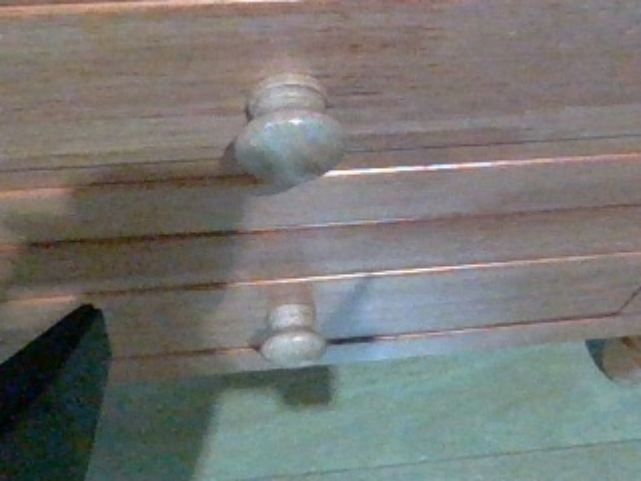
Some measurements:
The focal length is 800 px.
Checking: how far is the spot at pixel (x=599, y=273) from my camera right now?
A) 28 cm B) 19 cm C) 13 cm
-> A
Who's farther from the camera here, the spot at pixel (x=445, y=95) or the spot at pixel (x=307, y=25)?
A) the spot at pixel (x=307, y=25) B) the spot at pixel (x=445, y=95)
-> B
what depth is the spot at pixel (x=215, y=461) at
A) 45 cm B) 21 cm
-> A
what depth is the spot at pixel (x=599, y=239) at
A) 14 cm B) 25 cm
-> B
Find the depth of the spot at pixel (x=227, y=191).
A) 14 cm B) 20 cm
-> B
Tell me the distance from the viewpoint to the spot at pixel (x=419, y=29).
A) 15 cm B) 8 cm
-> A
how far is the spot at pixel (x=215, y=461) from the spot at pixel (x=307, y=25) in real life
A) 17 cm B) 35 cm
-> B
